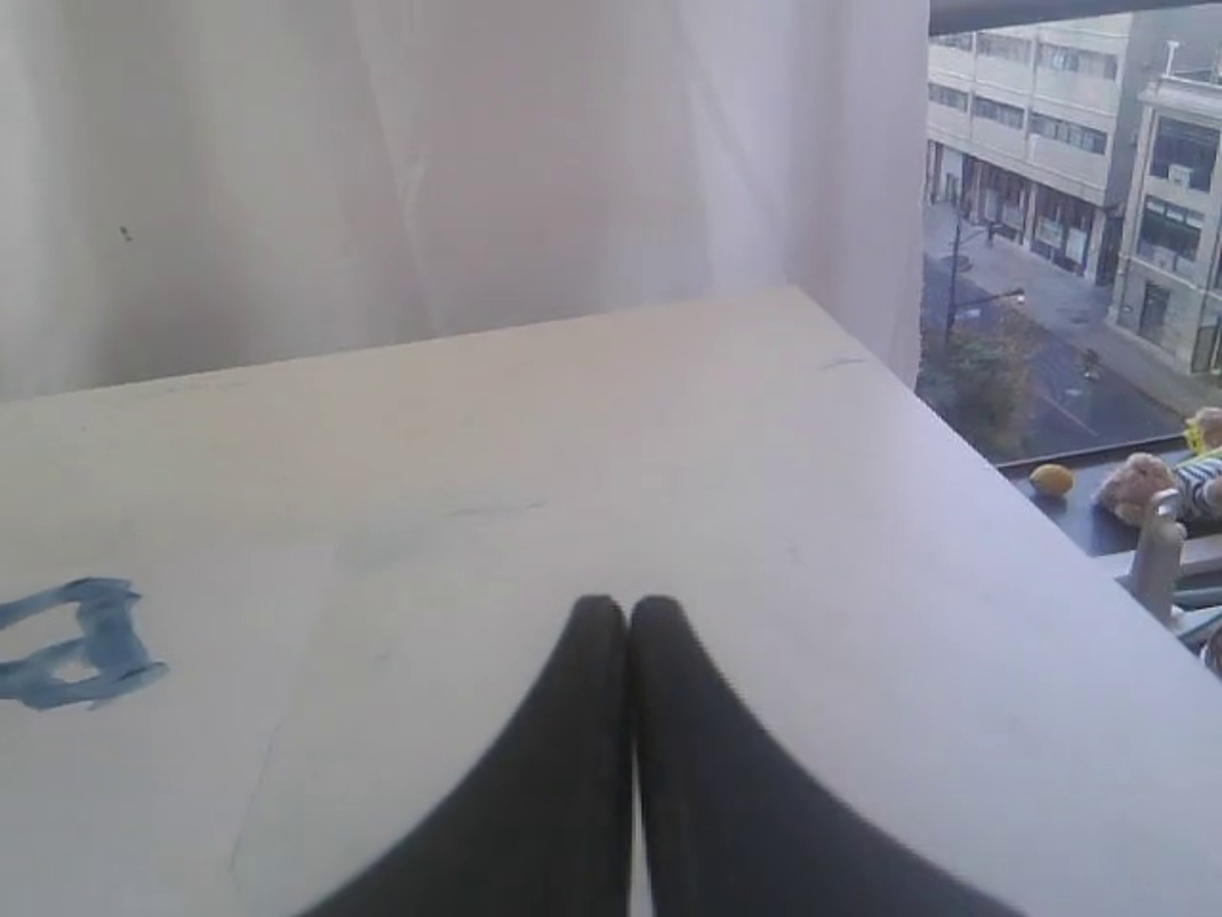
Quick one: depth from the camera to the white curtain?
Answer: 73.7cm.
